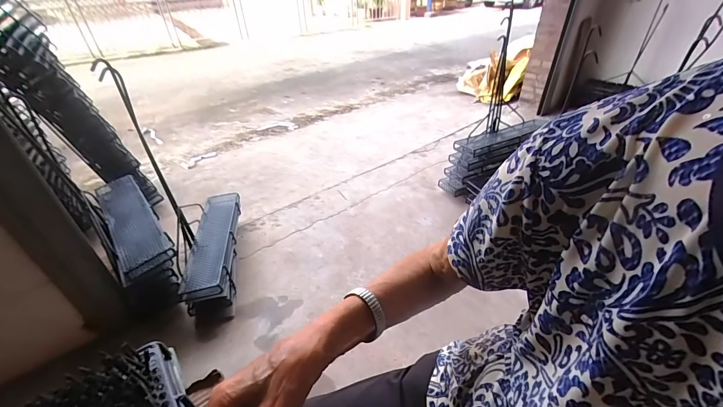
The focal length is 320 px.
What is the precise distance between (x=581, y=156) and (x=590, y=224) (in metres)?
0.045

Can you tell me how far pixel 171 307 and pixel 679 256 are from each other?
138.8 centimetres

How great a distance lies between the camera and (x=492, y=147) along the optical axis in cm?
158.4

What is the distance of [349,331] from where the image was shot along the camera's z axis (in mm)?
324

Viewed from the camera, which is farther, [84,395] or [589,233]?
[84,395]

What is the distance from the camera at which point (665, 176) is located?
167 millimetres

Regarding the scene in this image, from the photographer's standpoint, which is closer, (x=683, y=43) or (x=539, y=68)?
(x=683, y=43)

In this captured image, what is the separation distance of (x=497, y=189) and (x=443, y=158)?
6.216ft

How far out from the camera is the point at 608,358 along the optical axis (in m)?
0.197

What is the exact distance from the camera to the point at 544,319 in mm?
257

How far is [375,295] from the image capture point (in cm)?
36.5

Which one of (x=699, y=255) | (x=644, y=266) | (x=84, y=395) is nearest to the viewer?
(x=699, y=255)

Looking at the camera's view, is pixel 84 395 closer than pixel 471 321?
Yes

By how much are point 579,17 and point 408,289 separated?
2.421 metres

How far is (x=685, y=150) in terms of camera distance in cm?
16.2

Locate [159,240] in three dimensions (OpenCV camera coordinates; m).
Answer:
(-0.676, 0.124, 1.075)

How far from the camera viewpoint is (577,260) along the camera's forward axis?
0.223m

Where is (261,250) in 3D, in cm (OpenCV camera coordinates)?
(-47.4, 22.2, 152.6)

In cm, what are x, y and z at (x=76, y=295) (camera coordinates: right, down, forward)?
(-89.0, 28.8, 100.4)

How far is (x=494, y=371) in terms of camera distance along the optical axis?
0.371 metres

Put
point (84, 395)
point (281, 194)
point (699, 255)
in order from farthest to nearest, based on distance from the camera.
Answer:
point (281, 194)
point (84, 395)
point (699, 255)

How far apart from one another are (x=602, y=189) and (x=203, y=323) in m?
1.286

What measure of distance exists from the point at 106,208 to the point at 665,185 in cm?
166.5
